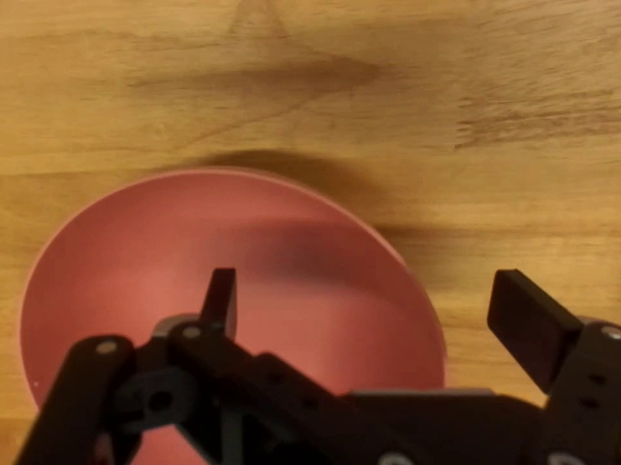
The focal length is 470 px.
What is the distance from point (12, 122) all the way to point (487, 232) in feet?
0.771

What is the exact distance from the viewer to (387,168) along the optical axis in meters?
0.223

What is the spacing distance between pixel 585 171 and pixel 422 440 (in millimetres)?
181

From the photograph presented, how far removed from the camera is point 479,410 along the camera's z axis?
0.094m

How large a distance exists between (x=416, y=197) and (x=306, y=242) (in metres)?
0.056

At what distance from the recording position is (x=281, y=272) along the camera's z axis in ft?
0.785

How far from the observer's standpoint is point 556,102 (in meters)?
0.211

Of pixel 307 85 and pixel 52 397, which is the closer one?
pixel 52 397

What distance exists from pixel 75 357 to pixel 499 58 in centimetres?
19.5

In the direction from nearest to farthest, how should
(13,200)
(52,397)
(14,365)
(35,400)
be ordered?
(52,397)
(35,400)
(13,200)
(14,365)

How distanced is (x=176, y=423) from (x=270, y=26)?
163 mm

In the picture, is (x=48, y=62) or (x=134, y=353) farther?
(x=48, y=62)

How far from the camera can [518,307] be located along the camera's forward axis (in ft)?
0.486

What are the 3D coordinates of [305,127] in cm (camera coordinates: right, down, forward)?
(-0.3, -4.8, 21.8)

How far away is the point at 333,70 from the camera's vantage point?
20.9 centimetres

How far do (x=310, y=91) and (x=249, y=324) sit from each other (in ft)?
0.405

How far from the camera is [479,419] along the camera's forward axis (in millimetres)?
91

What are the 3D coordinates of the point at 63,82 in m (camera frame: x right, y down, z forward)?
(-0.115, -0.070, 0.214)

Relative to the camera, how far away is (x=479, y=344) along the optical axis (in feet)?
0.831

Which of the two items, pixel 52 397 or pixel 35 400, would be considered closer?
pixel 52 397

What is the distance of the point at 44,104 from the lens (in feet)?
0.715

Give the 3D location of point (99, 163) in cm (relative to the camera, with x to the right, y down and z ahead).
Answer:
(-10.4, -3.4, 22.7)

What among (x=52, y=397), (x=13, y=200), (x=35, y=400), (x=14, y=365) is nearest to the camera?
(x=52, y=397)
